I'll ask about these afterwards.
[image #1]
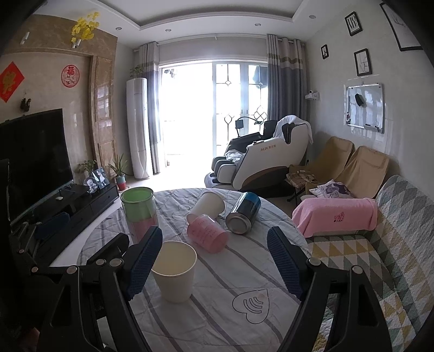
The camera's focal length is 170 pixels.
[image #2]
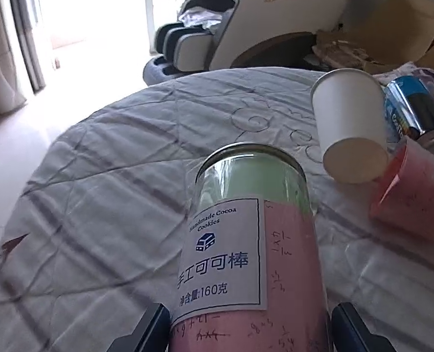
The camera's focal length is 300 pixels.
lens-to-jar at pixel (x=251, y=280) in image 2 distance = 0.09 m
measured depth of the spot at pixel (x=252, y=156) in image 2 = 0.15 m
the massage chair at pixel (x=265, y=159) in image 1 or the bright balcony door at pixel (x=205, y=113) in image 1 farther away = The bright balcony door
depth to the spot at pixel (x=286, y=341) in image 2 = 0.08 m
